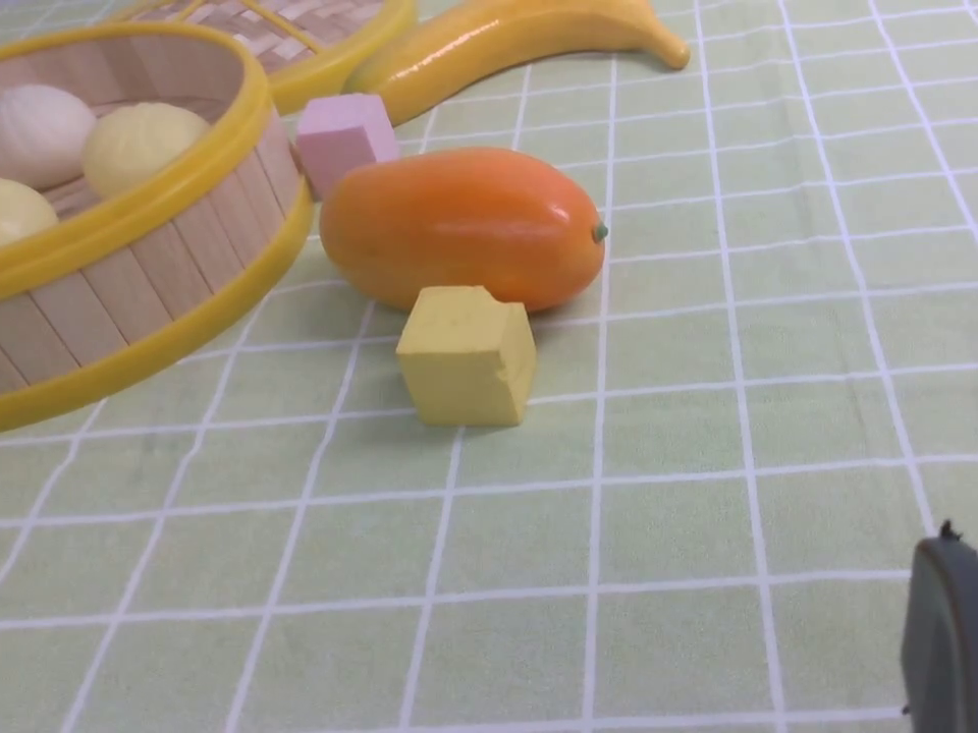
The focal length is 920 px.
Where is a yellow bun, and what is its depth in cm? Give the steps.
Location: (147, 130)
Opposite edges: (86, 178), (179, 107)
Span in the image = √((179 - 86)² + (178 - 107)²) = 117 px
True span ≈ 4.9 cm
Distance from the camera = focal length × true span / span in the image = 920 × 4.9 / 117 = 38.5 cm
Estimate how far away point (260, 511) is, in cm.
30.5
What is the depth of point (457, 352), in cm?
29.3
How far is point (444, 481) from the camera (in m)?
0.30
